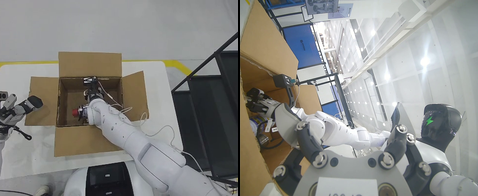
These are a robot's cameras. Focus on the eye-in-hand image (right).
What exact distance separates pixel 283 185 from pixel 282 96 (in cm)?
52.7

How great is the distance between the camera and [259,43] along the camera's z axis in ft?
0.786

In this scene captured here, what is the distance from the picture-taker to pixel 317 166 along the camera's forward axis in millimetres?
61

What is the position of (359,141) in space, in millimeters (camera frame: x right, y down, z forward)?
(27, 197, 413)

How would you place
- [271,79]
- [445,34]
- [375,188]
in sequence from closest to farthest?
[375,188], [271,79], [445,34]

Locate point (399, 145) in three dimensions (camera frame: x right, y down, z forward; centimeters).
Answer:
(3.9, 4.0, 7.4)

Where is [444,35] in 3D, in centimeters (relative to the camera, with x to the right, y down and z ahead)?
(230.3, -164.2, 202.2)

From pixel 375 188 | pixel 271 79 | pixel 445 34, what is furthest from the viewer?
pixel 445 34

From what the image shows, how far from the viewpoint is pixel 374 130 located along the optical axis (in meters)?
6.574

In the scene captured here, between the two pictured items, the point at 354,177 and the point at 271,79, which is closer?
the point at 354,177

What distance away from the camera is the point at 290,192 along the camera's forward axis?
60 millimetres

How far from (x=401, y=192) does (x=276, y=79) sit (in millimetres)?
393

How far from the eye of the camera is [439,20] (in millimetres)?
2011

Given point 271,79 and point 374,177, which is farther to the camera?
point 271,79

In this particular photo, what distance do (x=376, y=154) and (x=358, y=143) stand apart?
0.382m

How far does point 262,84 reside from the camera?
13.63 inches

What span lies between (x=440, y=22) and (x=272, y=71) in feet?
11.803

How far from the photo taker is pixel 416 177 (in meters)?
0.063

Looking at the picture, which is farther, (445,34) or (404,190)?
(445,34)

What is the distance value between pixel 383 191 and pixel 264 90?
1.872 ft

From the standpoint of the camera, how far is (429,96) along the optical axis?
294.7 centimetres

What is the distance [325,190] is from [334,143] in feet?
1.004

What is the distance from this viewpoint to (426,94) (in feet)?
9.841
